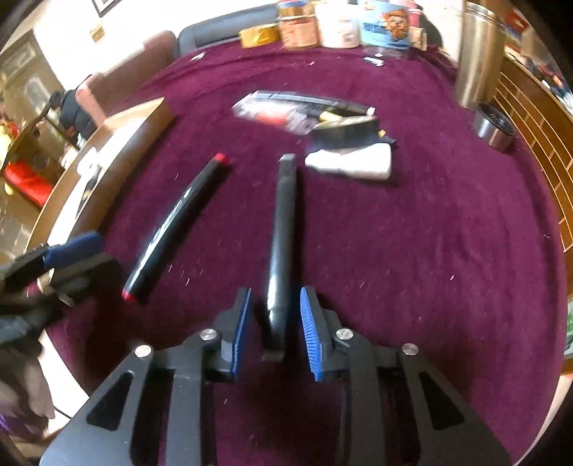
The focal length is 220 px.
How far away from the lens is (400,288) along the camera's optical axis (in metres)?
0.119

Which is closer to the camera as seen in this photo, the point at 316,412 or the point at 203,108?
the point at 316,412

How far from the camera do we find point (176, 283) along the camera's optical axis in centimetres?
15.0

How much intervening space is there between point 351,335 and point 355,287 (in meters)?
0.053

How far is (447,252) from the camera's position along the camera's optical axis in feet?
0.394

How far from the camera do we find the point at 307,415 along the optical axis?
0.311ft

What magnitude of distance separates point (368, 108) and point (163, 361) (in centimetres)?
25.6

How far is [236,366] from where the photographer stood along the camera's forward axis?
0.067 meters

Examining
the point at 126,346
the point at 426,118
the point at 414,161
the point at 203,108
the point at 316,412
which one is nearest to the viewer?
the point at 316,412

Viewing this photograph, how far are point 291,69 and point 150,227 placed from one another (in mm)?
316

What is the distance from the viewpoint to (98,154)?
308 mm

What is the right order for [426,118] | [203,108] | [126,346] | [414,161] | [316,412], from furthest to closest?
[203,108] → [426,118] → [414,161] → [126,346] → [316,412]

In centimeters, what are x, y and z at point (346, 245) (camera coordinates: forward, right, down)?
(13.9, 4.6, 0.6)

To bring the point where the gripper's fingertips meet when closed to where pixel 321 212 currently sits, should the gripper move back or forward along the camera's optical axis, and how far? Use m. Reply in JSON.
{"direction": "forward", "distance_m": 0.025}

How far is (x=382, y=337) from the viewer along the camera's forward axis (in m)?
0.108

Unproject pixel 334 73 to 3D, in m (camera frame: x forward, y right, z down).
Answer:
(0.258, 0.090, -0.243)

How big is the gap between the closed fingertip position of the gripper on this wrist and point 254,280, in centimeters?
2.0

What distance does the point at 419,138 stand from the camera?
0.561 feet

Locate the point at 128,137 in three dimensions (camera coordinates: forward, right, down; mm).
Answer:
(293, -253, -171)

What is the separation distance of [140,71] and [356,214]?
1.757 meters

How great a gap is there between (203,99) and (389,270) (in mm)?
342

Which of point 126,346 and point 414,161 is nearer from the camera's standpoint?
point 126,346

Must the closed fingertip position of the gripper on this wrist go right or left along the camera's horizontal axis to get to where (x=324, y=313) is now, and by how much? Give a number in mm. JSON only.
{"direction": "right", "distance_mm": 22}

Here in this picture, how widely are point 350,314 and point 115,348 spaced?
18.6 centimetres

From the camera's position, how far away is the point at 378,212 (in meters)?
0.145

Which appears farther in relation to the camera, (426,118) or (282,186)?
(426,118)

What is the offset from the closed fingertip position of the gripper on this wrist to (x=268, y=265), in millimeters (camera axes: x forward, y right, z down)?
(14, -5, -17)
